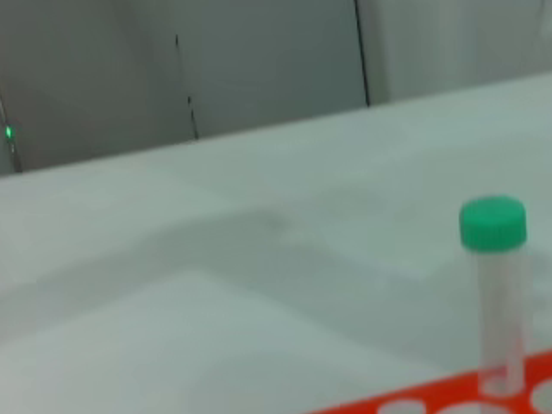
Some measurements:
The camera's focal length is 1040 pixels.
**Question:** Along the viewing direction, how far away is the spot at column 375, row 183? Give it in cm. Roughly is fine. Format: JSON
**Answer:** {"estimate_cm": 71}

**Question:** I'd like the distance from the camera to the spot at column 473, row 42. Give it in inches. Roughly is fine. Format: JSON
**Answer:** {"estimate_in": 61}

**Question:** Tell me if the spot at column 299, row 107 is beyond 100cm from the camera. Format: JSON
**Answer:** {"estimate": true}

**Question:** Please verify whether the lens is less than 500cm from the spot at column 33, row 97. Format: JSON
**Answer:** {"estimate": true}

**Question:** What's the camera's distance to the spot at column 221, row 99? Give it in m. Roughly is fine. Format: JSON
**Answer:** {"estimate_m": 2.17}

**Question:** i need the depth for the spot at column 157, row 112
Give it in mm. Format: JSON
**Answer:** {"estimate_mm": 2169}

